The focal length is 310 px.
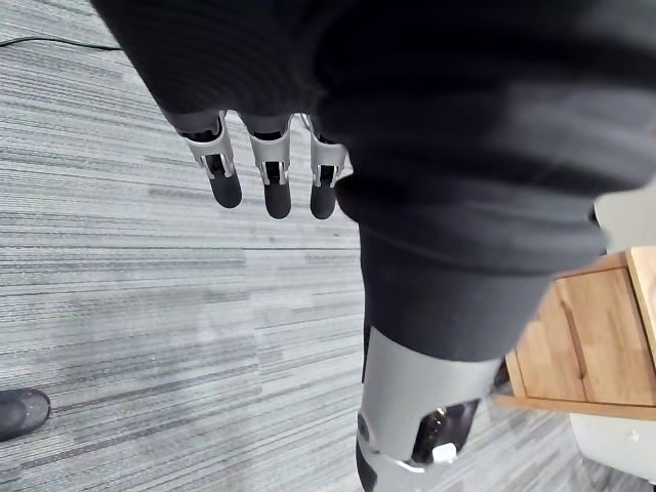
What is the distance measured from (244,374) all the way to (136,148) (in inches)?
19.51

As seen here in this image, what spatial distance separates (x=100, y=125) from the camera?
1.927ft

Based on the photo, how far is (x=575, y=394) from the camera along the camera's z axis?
3.024 feet

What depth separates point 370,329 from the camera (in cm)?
8.1

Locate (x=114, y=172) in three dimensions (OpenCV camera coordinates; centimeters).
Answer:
(-41.5, -15.6, 58.0)

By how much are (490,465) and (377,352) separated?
3.929 ft

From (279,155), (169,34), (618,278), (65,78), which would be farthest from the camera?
(618,278)

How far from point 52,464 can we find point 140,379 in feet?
0.495

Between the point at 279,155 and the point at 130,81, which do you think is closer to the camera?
the point at 279,155

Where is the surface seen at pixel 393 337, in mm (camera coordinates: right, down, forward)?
(14, 20, 74)

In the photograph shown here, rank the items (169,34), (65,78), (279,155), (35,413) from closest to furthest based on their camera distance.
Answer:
(169,34) → (279,155) → (35,413) → (65,78)

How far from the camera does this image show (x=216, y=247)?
64.6 centimetres

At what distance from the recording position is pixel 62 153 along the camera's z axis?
21.46 inches

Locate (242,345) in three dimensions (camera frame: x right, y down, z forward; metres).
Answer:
(-0.191, 0.183, 0.630)

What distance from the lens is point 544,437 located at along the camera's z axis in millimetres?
1205

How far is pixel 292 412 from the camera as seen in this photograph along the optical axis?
2.155ft

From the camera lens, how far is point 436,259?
0.199 feet

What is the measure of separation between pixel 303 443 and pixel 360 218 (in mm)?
719

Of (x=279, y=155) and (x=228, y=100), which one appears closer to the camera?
(x=228, y=100)

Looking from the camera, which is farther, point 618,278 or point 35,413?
point 618,278

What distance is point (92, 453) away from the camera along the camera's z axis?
474 millimetres

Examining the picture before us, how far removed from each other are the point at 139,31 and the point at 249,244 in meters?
0.645

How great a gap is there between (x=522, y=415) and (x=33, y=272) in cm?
145.8
